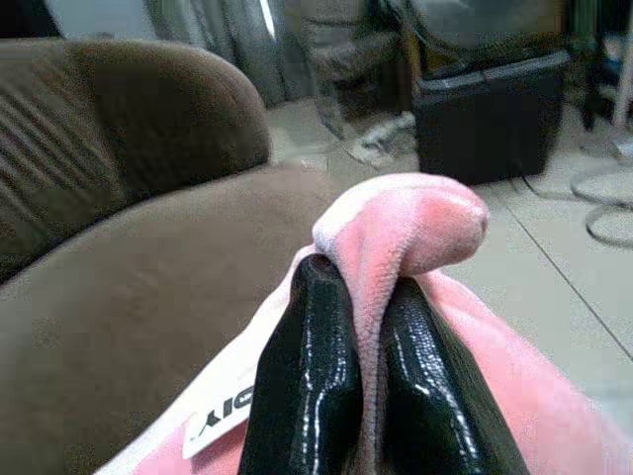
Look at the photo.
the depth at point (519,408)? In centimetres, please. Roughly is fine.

9 cm

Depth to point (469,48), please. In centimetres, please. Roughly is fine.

111 cm

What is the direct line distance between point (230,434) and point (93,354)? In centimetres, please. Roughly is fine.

37 cm

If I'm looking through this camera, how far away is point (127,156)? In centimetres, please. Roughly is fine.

79 cm

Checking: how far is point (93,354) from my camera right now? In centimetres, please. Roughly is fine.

39 cm

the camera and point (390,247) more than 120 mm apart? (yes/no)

no

